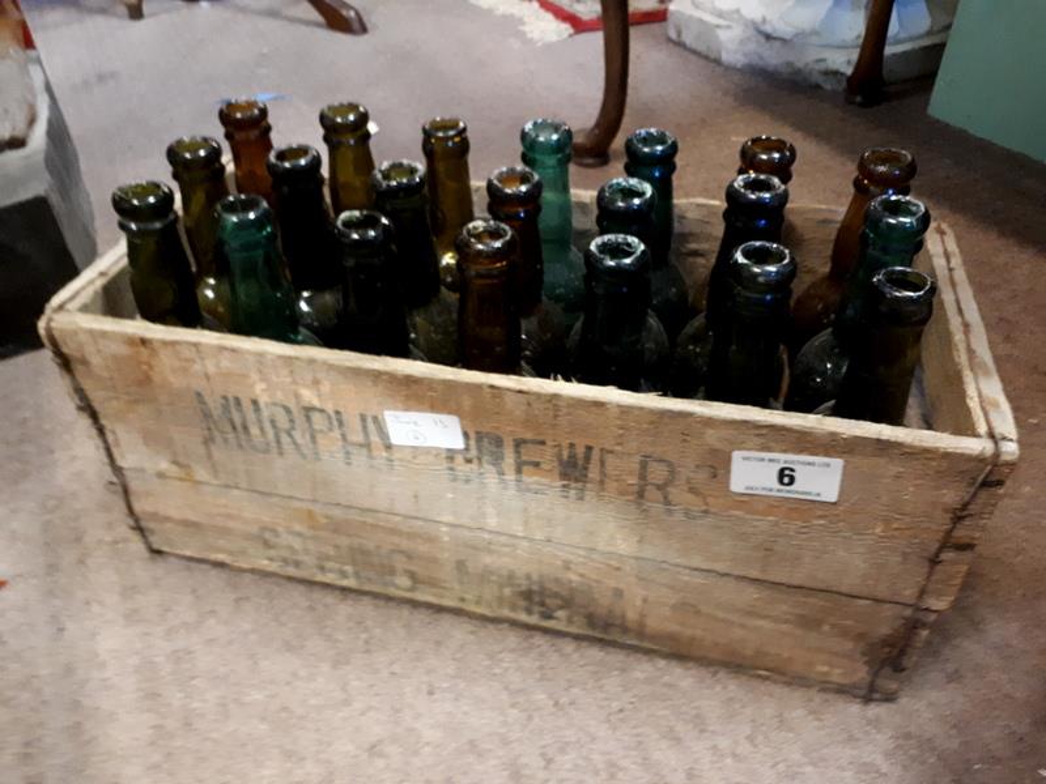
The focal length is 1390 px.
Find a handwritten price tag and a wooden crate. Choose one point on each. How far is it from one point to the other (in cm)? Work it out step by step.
Handwritten price tag: pixel (424, 430), depth ≈ 78.4 cm
Wooden crate: pixel (557, 480), depth ≈ 78.4 cm
Difference across the image ≈ 8.0 cm
Depth difference = 78.4 - 78.4 = 0.0 cm
Distance = √(difference across the image² + depth difference²) = √(8.0² + 0.0²) = 8.0 cm
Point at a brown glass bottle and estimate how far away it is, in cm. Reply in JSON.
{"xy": [528, 268], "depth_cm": 80.8}
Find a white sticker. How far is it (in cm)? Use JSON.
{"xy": [786, 476], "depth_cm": 73.9}
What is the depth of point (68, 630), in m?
0.909
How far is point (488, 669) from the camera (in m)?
0.875
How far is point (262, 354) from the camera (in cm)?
77.3
